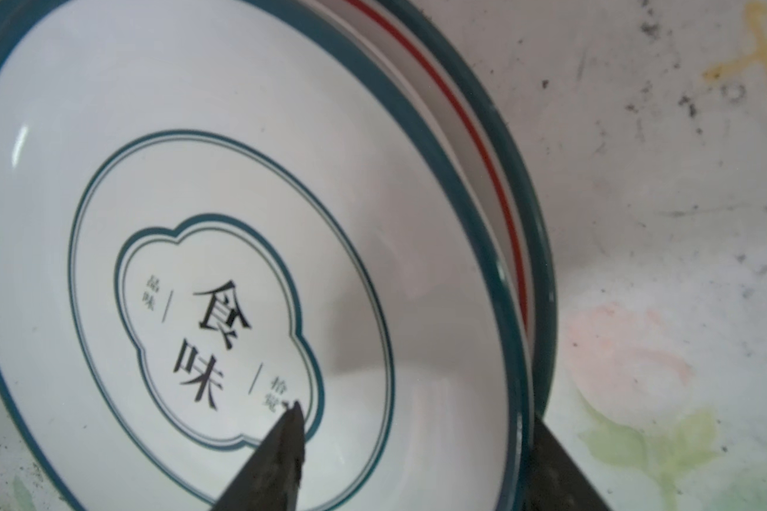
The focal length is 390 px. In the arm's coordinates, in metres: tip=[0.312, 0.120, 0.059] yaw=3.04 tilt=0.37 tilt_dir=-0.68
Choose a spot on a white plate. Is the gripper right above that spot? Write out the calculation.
White plate: at (219, 244)
Spot straight below the gripper: (408, 414)
Error right in the picture ~ -0.056 m
Error up in the picture ~ 0.036 m
Picture right, in the arm's axes = (cos(yaw), sin(yaw)) = (cos(3.04), sin(3.04)) = (-0.995, 0.101)
Picture up, in the arm's axes = (-sin(yaw), cos(yaw)) = (-0.101, -0.995)
Move = error right * picture right + error up * picture up = -0.056 * (-0.995, 0.101) + 0.036 * (-0.101, -0.995) = (0.052, -0.041) m
Target = tip + move = (0.312, 0.120) + (0.052, -0.041) = (0.364, 0.079) m
Length of the move = sqrt(0.052**2 + (-0.041)**2) = 0.066 m
Lined up (within 0.02 m)? 0.066 >= 0.02, so no
